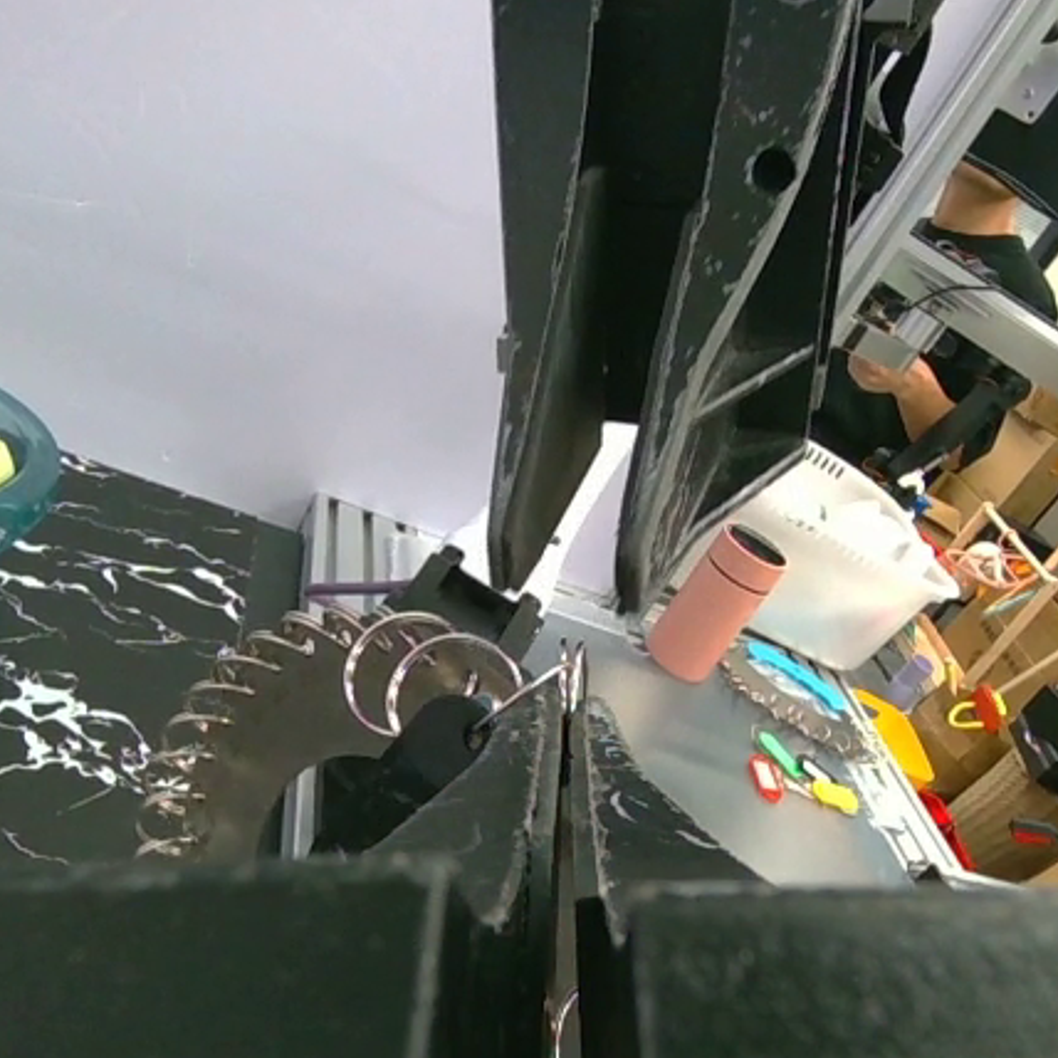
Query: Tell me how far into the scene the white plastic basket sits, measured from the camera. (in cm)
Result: 96.3
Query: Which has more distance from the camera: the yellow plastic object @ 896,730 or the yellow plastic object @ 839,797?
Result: yellow plastic object @ 896,730
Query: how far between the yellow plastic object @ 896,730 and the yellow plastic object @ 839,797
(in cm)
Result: 195.5
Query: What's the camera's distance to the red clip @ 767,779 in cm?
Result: 78.2
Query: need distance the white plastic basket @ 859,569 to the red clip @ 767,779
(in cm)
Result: 28.2
